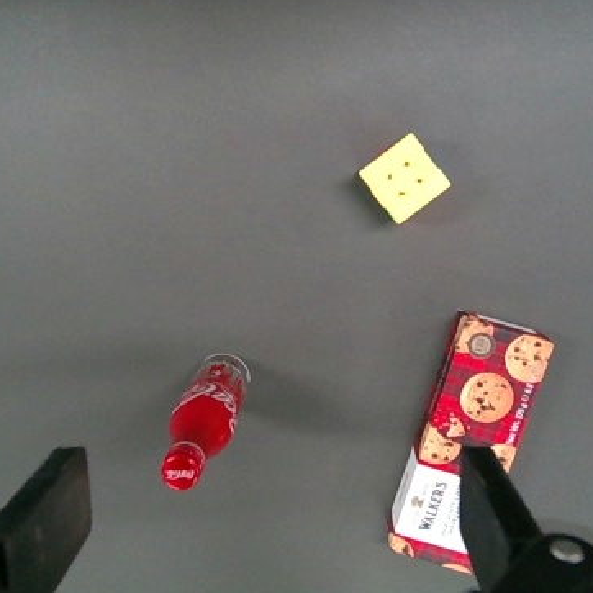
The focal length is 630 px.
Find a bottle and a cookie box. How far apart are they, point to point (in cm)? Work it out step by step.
Bottle: at (203, 421), depth ≈ 49.1 cm
Cookie box: at (498, 359), depth ≈ 57.2 cm
Gap in the image plane ≈ 25.6 cm
Depth gap = 57.2 − 49.1 = 8.1 cm
Straight-line distance = √(gap in the image plane² + depth gap²) = √(25.6² + 8.1²) = 26.9 cm
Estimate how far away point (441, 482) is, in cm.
58.8
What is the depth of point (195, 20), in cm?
58.2
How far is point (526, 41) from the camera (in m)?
0.57
